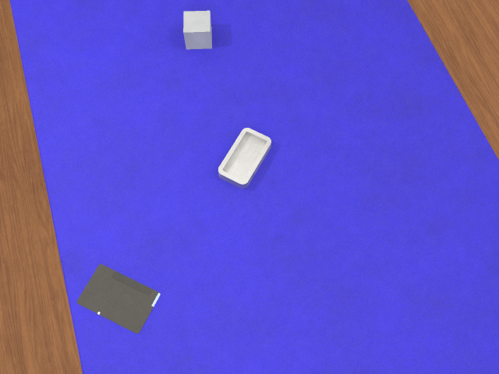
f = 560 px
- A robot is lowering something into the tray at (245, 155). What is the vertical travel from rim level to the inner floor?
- approx. 0.8 centimeters
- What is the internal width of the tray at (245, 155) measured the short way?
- approx. 3.2 centimeters
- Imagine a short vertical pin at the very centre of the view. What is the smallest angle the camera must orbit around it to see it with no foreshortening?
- approx. 66 deg
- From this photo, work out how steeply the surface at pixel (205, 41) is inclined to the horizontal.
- approx. 90 deg
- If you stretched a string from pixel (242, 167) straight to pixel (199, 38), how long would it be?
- approx. 20.6 centimeters
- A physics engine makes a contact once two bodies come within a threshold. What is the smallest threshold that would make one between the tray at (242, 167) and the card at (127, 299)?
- approx. 16.6 centimeters
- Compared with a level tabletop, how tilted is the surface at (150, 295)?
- approx. 0 deg
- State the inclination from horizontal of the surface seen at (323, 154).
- approx. 0 deg
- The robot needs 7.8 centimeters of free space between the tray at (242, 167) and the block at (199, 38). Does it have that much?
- yes
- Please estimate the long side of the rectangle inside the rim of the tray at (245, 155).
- approx. 6.6 centimeters
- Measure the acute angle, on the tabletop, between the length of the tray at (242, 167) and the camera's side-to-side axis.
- approx. 61 deg
